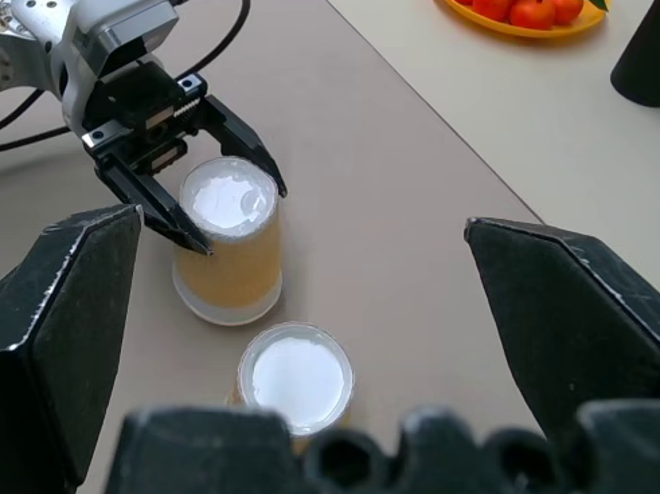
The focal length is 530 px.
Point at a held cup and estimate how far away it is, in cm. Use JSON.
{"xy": [227, 238], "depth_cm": 27.4}
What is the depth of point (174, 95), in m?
0.294
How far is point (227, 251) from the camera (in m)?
0.280
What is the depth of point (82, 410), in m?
0.070
